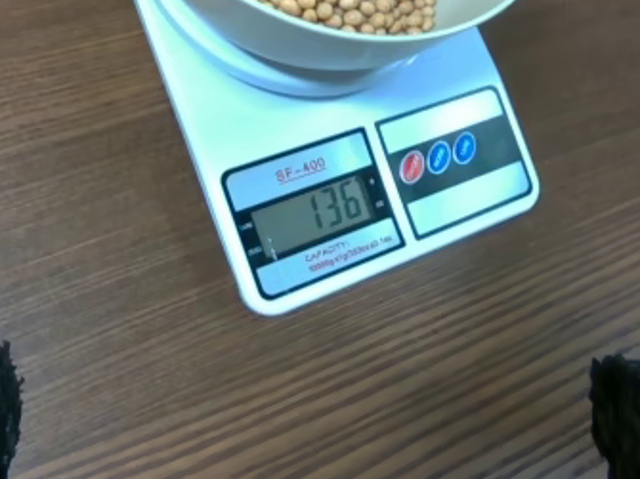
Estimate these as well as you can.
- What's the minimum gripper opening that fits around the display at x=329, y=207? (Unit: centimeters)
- 2.0 centimeters
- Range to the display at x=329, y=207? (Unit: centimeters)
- 26.0 centimeters
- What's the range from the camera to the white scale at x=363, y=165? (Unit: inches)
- 10.5 inches
